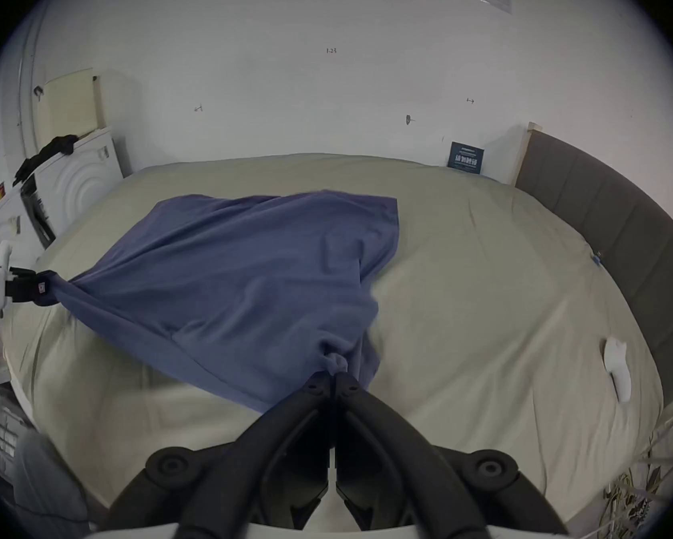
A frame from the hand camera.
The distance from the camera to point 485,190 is 0.68 m.
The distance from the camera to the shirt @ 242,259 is 0.30 m.
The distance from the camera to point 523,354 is 0.23 m.
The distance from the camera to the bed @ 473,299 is 0.31 m.
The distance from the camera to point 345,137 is 0.90 m.
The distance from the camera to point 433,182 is 0.67 m.
